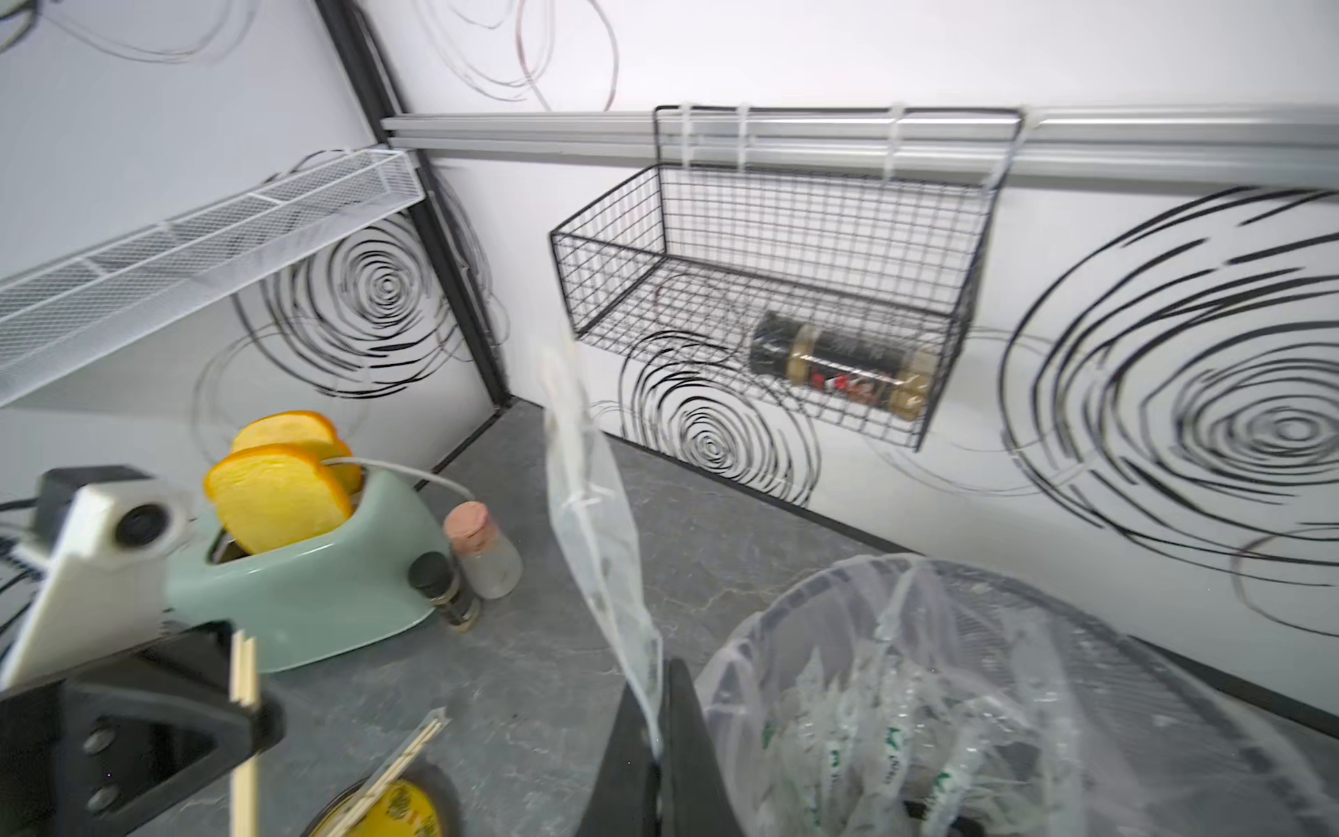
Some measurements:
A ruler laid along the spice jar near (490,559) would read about 0.121 m.
